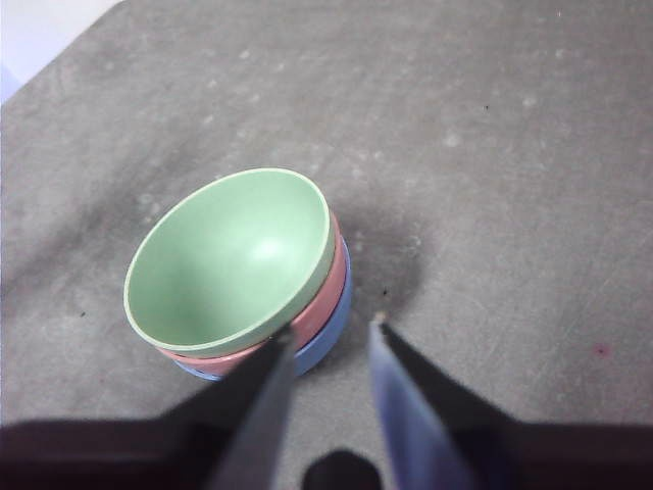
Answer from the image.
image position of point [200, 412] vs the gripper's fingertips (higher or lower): lower
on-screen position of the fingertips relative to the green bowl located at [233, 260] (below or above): below
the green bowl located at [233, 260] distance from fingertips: 262 millimeters
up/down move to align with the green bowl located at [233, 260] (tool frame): down: 79 millimeters
